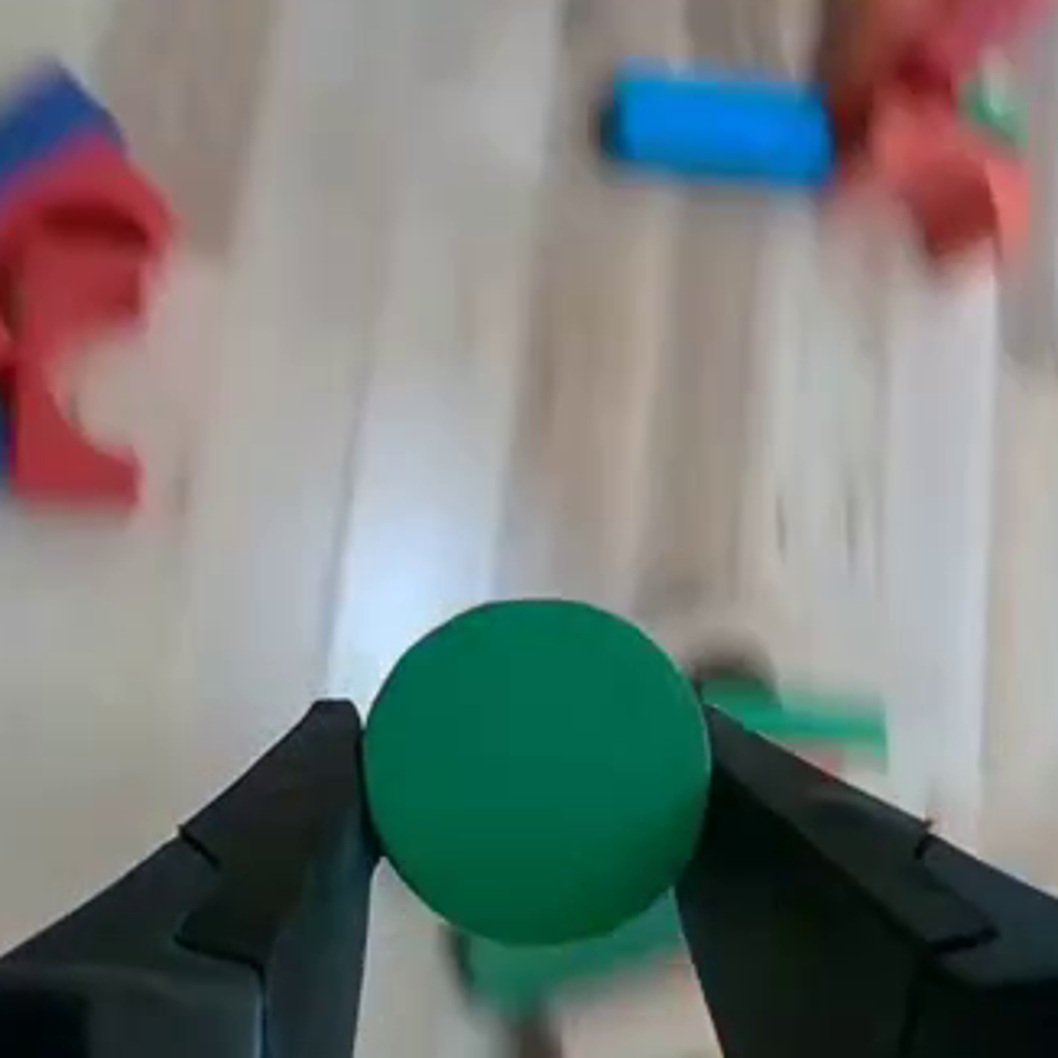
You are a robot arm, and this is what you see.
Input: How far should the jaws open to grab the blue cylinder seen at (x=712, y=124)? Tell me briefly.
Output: The physical width of the blue cylinder seen at (x=712, y=124) comes out to 0.032 m.
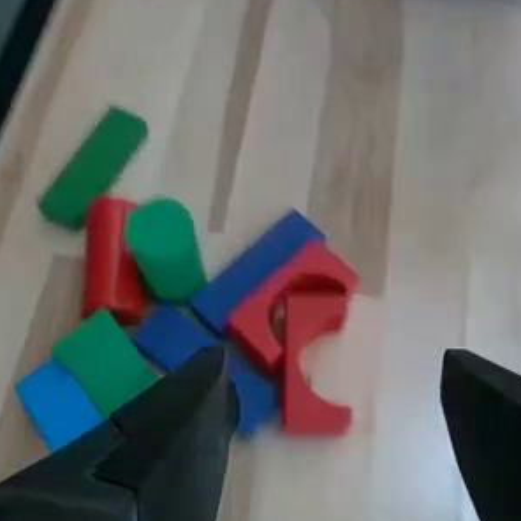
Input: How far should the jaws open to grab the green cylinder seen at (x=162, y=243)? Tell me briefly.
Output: The physical width of the green cylinder seen at (x=162, y=243) comes out to 0.027 m.
